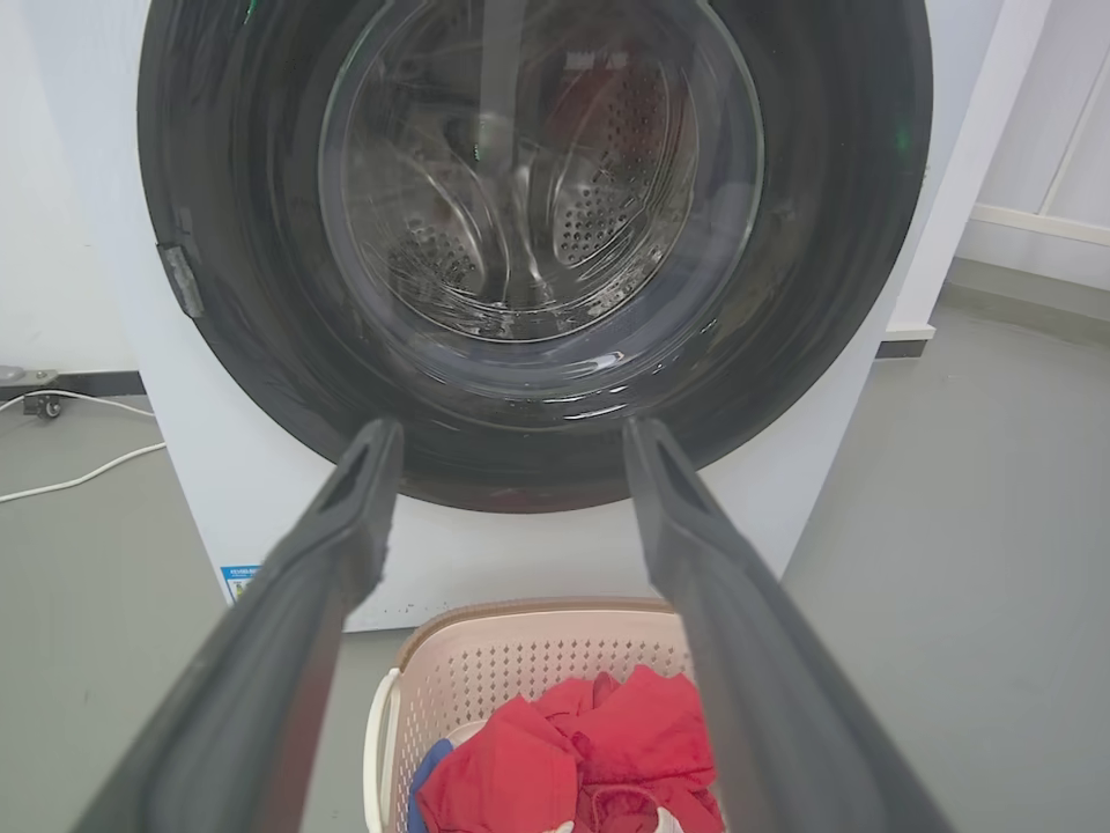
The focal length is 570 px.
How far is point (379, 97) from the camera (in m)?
0.372
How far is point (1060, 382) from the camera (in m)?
1.154
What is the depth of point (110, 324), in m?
0.985
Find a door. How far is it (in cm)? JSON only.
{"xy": [513, 433], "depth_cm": 45.7}
